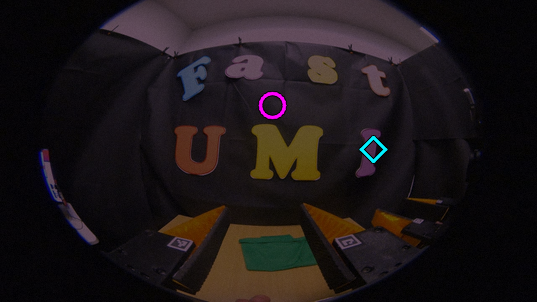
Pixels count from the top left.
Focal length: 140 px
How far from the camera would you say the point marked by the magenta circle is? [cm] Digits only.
54
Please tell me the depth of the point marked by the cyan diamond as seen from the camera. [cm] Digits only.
56
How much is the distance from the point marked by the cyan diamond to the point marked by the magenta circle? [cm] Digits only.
59
